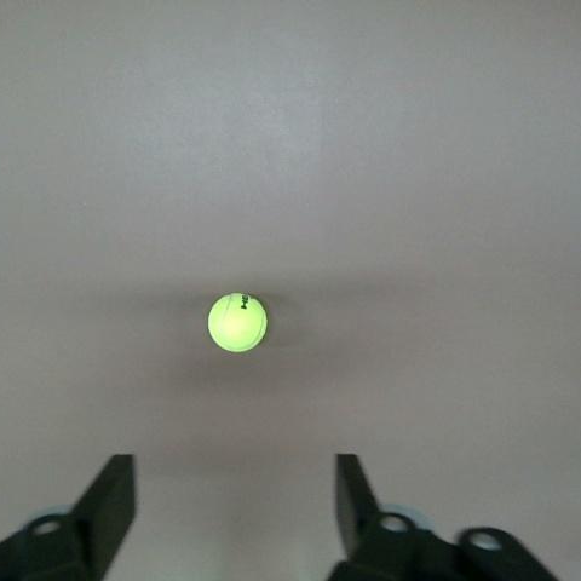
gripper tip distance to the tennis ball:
34 centimeters.
